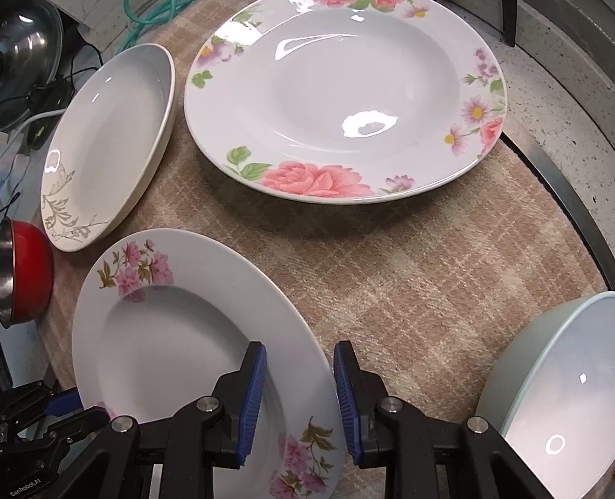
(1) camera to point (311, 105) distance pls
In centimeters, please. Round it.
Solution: It's roughly 16 cm from the lens.
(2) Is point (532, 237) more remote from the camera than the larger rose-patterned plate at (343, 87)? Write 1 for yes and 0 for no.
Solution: 0
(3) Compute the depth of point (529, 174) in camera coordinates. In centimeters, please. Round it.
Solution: 12 cm, roughly.
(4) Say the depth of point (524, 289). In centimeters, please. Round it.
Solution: 12 cm.
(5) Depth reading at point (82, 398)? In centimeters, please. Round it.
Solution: About 15 cm.
